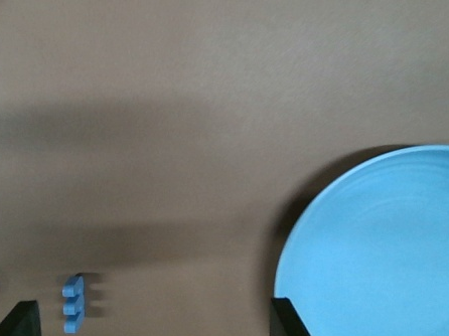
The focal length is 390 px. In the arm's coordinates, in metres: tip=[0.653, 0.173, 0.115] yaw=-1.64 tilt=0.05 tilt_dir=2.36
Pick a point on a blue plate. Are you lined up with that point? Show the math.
Blue plate: at (401, 263)
Spot straight below the gripper: (170, 220)
Gap right in the picture ≈ 0.168 m
Gap up in the picture ≈ -0.033 m
Picture right, in the arm's axes = (cos(yaw), sin(yaw)) = (cos(-1.64), sin(-1.64)) = (-0.069, -0.998)
Picture up, in the arm's axes = (-sin(yaw), cos(yaw)) = (0.998, -0.069)
Move = gap right × picture right + gap up × picture up = 0.168 × (-0.069, -0.998) + (-0.033) × (0.998, -0.069) = (-0.045, -0.165) m
Target = tip + move = (0.653, 0.173) + (-0.045, -0.165) = (0.608, 0.008) m
Length of the move = √((-0.045)² + (-0.165)²) = 0.171 m
Lined up (within 0.02 m)? 0.171 ≥ 0.02, so no
